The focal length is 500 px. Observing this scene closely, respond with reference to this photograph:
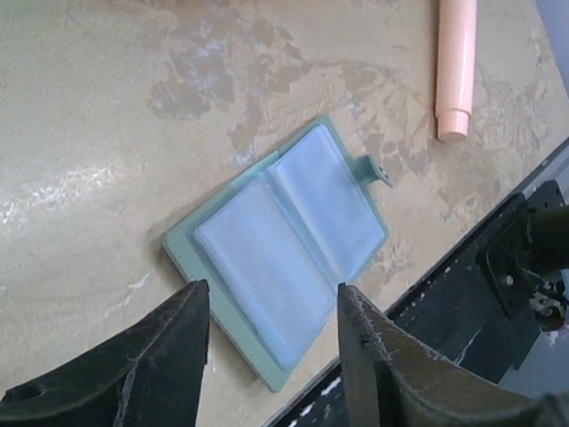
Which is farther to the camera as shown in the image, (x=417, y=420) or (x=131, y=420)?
(x=131, y=420)

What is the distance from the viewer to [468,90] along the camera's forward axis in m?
0.425

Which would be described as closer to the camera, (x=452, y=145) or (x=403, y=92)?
(x=403, y=92)

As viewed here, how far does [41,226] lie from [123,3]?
128mm

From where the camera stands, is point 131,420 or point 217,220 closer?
point 131,420

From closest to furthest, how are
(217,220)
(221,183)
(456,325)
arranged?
(217,220) → (221,183) → (456,325)

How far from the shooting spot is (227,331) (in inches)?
10.04

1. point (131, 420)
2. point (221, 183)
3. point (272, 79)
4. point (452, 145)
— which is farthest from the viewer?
point (452, 145)

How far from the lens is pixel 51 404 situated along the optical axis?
0.210 feet

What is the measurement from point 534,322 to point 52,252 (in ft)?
1.446

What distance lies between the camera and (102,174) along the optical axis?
0.243m

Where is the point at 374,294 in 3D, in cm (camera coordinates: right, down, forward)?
(6.4, 5.7, 35.2)

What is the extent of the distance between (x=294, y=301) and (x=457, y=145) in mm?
260

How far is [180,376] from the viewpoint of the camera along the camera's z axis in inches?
4.19

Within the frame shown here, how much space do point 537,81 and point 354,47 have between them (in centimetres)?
34.4

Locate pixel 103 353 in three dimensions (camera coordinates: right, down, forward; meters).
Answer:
(-0.033, 0.026, 0.091)

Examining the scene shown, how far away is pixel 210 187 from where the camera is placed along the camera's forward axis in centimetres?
28.0

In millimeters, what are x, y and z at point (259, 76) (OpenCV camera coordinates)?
(-16, -87, 317)

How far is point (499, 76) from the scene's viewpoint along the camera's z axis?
0.538 metres

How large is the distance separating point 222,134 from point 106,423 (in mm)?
239

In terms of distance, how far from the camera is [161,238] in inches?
10.11

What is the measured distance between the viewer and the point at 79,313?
22.6 cm

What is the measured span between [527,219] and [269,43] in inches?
12.42
